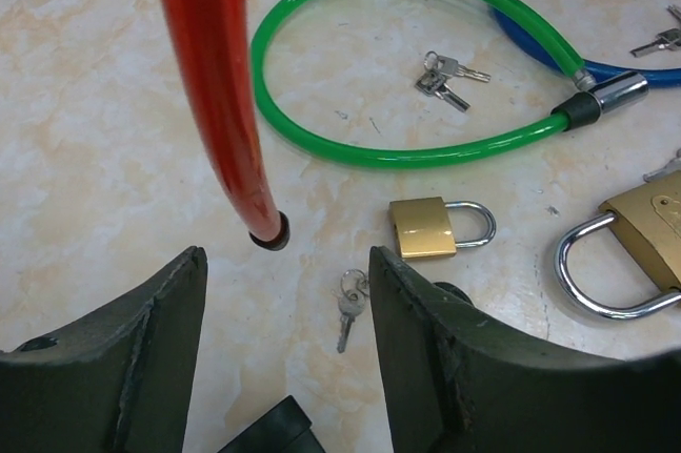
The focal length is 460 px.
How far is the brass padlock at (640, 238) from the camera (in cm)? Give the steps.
Real size: about 6.3 cm
Opposite edges: (622, 193), (667, 306)
Size in the image = sqrt((667 - 622)^2 + (306 - 193)^2) = 122 px
Distance from the camera = focal length * real size / size in the image = 460 * 6.3 / 122 = 23.8 cm
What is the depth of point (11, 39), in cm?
39.1
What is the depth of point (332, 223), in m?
0.279
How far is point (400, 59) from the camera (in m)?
0.337
